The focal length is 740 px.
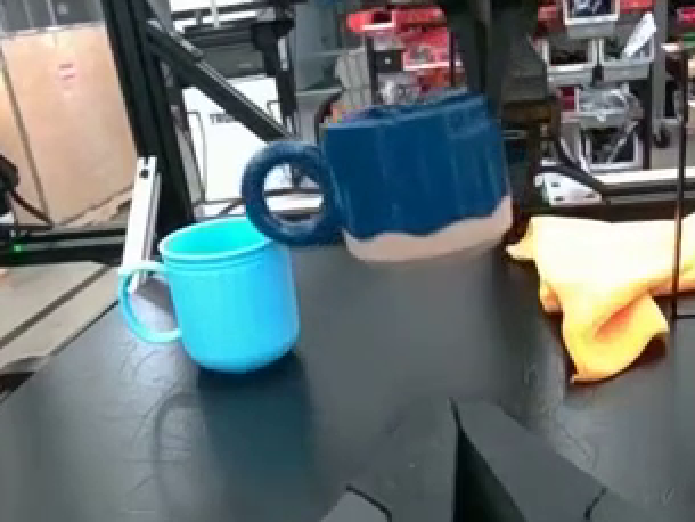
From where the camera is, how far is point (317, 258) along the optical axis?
2.413 ft

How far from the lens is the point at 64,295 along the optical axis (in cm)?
323.7

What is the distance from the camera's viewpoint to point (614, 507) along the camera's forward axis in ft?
0.22

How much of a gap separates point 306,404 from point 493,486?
1.312 feet

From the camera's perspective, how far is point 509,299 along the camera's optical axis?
22.70 inches

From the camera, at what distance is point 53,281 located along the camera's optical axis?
349.3cm

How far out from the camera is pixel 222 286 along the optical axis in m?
0.48

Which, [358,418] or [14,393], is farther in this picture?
[14,393]

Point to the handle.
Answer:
[285,188]

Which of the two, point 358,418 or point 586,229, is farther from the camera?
point 586,229

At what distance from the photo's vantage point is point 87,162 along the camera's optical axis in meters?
3.85

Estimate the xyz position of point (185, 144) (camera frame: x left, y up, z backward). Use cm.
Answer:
(17.6, 12.6, -82.2)

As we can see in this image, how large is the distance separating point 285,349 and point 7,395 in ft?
0.67

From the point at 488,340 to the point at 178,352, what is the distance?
237 mm

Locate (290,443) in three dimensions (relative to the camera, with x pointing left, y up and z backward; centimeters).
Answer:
(3.3, -10.7, -42.7)

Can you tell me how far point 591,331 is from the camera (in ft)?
1.52

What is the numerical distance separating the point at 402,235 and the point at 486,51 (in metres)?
0.11

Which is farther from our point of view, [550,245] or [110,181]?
[110,181]
